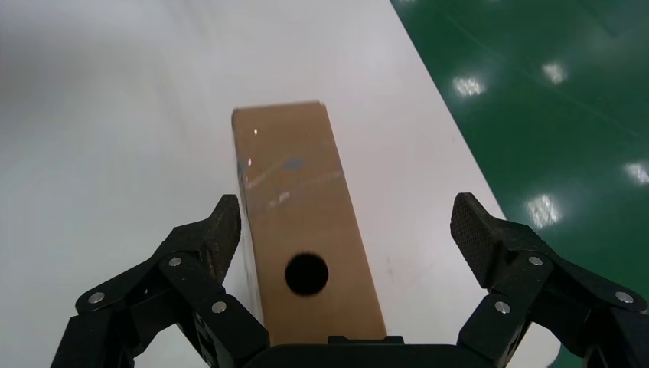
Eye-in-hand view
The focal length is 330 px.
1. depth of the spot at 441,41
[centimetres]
Its depth is about 130.2 cm.
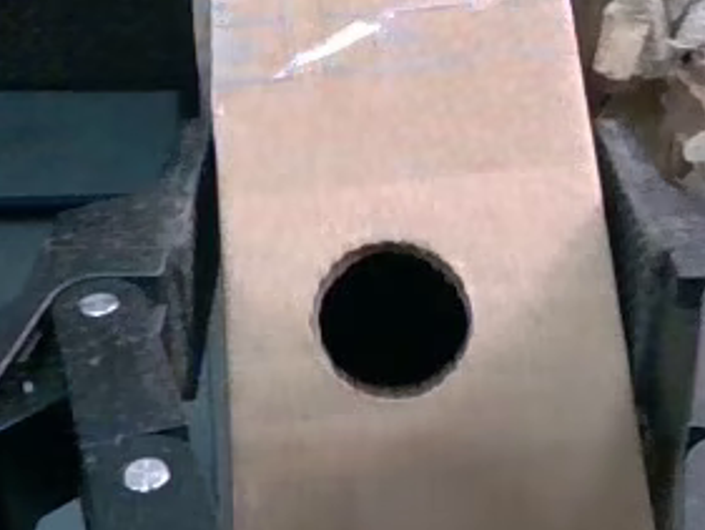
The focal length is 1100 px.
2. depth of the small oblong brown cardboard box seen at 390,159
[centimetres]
Its depth is about 13.8 cm.
